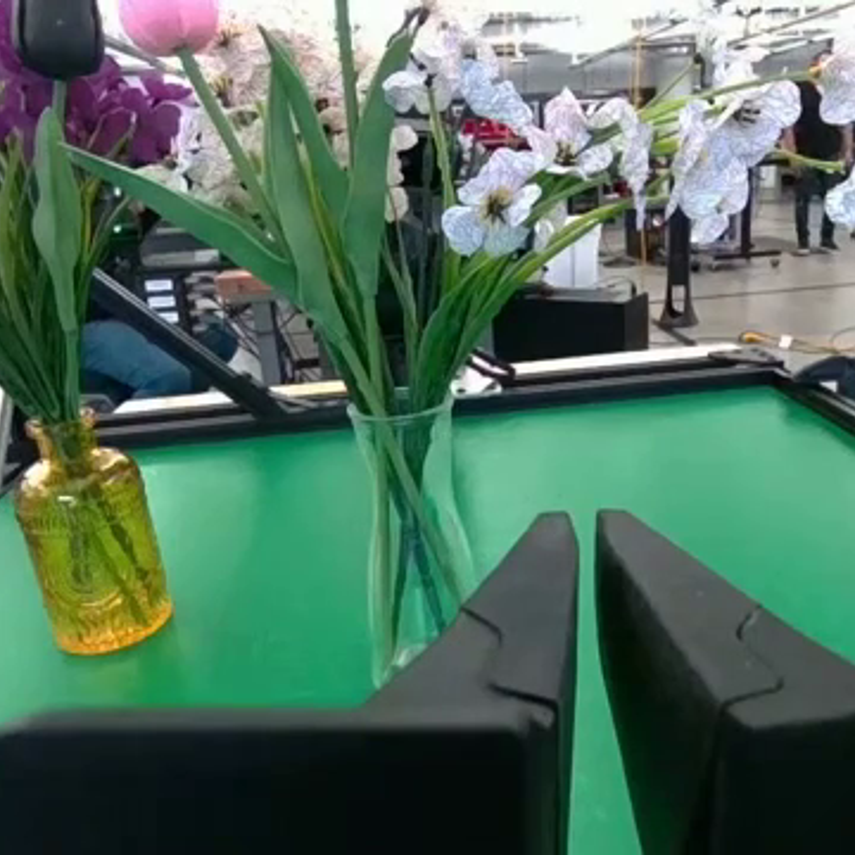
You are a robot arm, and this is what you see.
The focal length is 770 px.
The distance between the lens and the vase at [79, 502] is 0.413 m.
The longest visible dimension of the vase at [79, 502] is 0.135 m.
